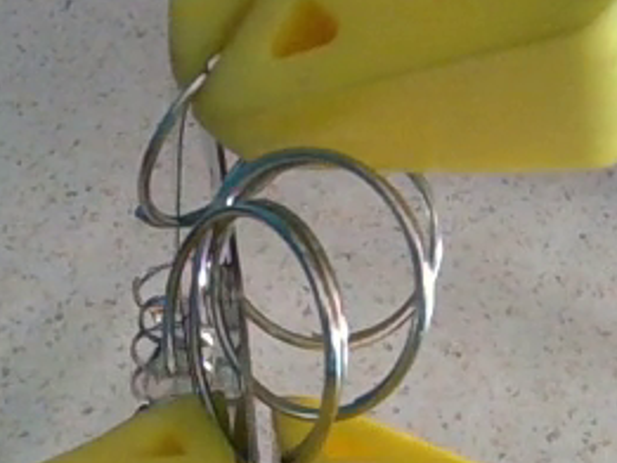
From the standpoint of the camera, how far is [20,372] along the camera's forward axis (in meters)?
0.349

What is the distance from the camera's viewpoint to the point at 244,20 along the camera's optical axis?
3.01 inches

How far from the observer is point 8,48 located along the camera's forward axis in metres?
0.436

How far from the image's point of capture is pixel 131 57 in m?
0.440

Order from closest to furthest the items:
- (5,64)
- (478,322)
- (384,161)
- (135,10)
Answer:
(384,161)
(478,322)
(5,64)
(135,10)

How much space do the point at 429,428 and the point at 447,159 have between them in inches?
11.12

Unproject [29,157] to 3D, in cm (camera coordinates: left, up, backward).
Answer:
(12.4, 3.3, -40.2)

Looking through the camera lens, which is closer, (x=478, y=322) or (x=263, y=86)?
(x=263, y=86)

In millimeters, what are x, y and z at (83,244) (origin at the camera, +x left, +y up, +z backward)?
(94, -5, -381)

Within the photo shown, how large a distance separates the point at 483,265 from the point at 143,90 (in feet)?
0.572

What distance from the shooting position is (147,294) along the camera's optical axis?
1.219 feet

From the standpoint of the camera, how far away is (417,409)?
1.176 ft

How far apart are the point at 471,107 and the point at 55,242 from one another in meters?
0.329

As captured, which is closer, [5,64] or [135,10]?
[5,64]

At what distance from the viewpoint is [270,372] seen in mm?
360

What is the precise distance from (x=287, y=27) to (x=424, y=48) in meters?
0.013

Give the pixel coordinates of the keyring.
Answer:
[303,277]

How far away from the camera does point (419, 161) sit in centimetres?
8.7
